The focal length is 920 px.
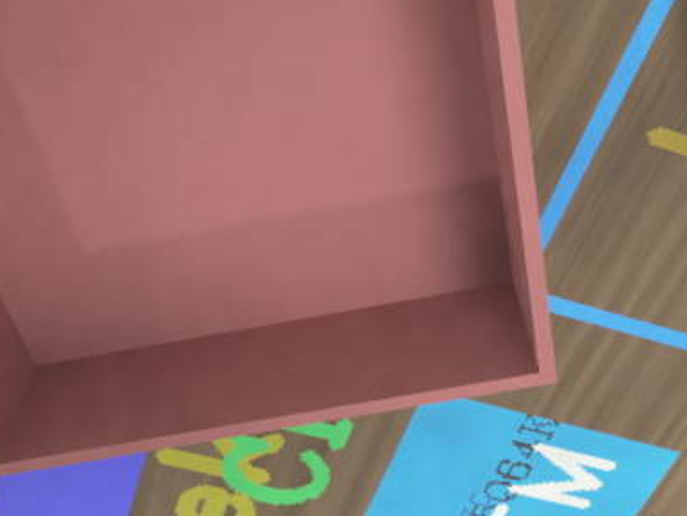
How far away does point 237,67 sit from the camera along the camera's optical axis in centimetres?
16.6

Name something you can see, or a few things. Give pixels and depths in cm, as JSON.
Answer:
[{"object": "tray", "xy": [186, 145], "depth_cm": 17.4}]

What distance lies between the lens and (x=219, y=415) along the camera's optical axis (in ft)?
0.571

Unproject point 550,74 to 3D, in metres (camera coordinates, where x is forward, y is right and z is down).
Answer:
(0.169, 0.038, -0.034)

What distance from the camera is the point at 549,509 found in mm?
231

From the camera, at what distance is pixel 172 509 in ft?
0.754

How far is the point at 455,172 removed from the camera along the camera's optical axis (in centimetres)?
17.7

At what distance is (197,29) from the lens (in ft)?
0.532

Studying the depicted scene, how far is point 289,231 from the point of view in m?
0.184

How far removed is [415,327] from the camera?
18.4 centimetres
